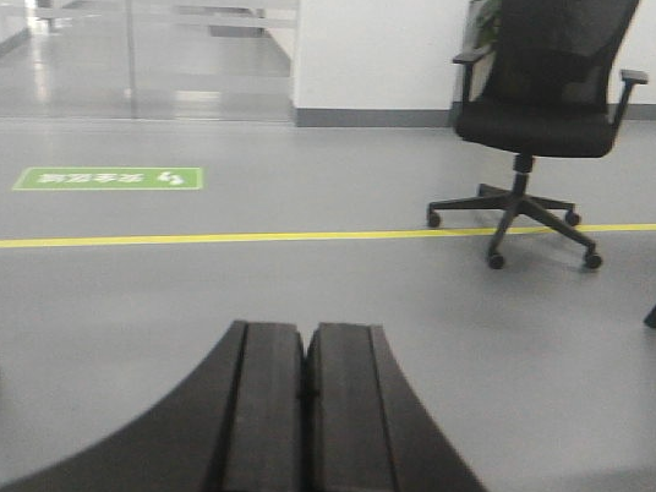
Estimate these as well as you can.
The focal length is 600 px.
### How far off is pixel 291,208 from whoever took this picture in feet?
approx. 8 feet

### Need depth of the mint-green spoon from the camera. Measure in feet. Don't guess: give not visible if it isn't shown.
not visible

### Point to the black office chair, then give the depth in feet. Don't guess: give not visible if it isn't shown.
541,103, 7 feet

